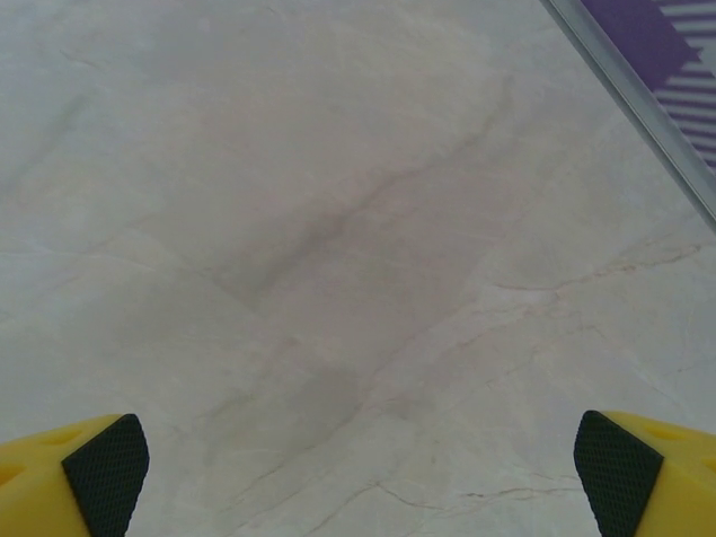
The distance between the lens and the spot at pixel (642, 232) is 21.0 cm.
The camera is separated from the spot at pixel (524, 360) by 18.9 cm.
Measured from the camera, the spot at pixel (276, 135) is 20.6 cm away.
The nearer to the camera, of the spot at pixel (681, 64) and the spot at pixel (715, 339), is the spot at pixel (715, 339).
